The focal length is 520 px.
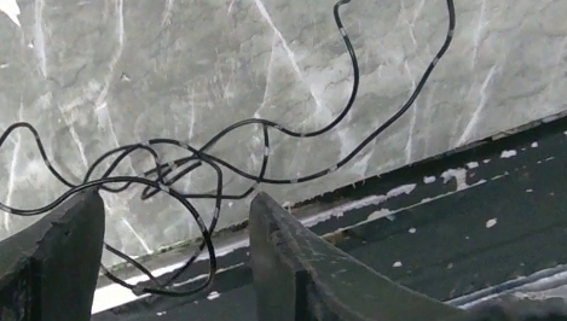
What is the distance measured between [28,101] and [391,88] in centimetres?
13.5

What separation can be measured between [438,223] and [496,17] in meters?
0.083

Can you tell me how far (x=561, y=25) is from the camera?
20.7 centimetres

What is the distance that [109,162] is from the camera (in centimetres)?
19.3

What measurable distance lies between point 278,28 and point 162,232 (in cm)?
9.2

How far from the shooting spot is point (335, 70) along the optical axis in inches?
7.75

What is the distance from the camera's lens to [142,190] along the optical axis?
19.9 centimetres

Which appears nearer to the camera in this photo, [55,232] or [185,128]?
[55,232]

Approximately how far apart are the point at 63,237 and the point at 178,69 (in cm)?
9.9

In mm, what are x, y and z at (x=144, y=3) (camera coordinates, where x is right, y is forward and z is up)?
(-49, 175, 55)

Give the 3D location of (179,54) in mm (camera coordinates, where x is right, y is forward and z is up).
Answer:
(-38, 184, 38)

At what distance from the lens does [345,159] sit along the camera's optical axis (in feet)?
0.688

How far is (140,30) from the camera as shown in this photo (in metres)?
0.178

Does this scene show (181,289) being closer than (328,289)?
No

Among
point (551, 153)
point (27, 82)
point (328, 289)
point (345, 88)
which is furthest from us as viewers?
point (551, 153)

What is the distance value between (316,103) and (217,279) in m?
0.084

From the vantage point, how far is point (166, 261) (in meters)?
0.212

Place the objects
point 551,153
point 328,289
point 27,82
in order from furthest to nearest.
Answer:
point 551,153
point 27,82
point 328,289

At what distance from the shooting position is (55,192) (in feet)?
0.633

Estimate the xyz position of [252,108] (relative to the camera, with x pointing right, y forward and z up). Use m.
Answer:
(-0.012, 0.196, 0.020)

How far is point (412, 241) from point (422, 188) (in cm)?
2.4

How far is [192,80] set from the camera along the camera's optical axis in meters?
0.188

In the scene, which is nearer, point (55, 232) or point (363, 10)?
point (55, 232)
